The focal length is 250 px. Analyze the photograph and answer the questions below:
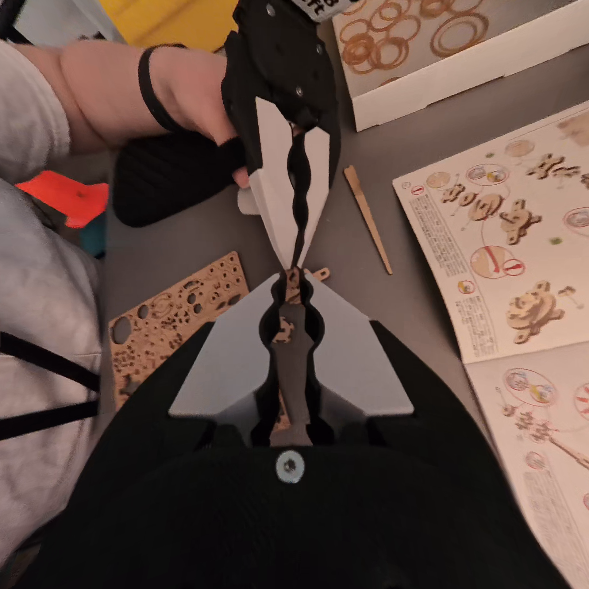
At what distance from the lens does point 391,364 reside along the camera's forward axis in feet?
0.252

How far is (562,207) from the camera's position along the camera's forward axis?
14.8cm

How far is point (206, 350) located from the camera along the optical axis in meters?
0.083

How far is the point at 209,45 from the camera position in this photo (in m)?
0.308

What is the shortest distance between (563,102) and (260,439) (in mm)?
328

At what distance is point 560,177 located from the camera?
0.154 meters

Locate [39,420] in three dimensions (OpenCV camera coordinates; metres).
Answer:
(-0.222, 0.110, 0.215)

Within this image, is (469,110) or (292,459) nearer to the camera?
(292,459)

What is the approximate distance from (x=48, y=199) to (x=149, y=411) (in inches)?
75.26

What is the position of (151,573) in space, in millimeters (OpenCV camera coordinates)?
(-22, 43, 38)

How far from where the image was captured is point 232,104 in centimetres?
14.3

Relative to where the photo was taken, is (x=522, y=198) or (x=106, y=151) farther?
(x=106, y=151)

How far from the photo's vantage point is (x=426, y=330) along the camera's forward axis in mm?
174

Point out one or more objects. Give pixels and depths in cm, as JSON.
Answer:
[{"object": "laser-cut wooden sheet", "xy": [178, 312], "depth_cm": 25.1}]

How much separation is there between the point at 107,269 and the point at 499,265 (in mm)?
390

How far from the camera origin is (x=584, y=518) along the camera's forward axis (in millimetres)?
130

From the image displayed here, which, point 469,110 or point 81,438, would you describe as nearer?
point 469,110

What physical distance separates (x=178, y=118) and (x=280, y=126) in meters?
0.125
